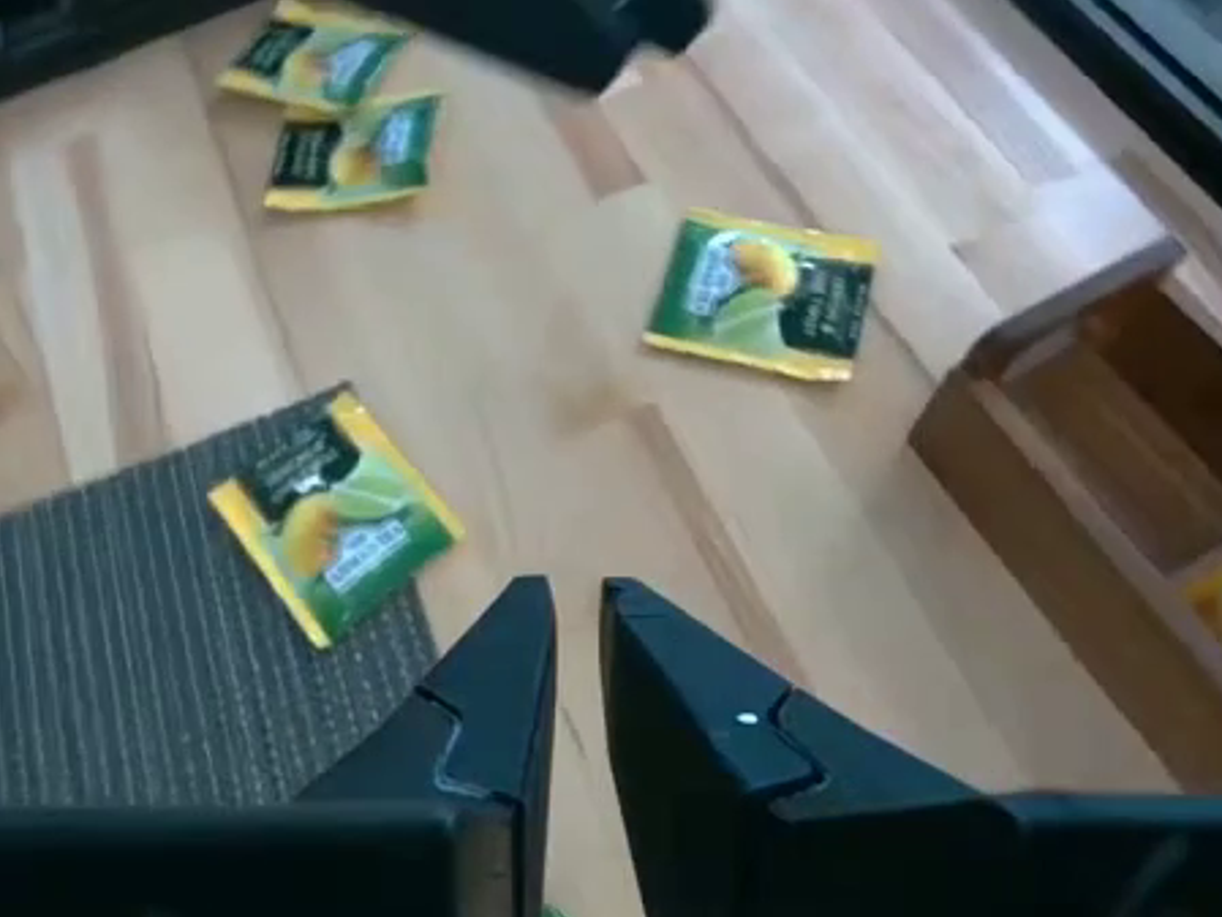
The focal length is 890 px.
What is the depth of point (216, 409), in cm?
35.3
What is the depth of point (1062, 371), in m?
0.304
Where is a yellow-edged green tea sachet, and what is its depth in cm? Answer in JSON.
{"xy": [763, 303], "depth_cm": 33.8}
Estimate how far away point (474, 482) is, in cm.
32.6
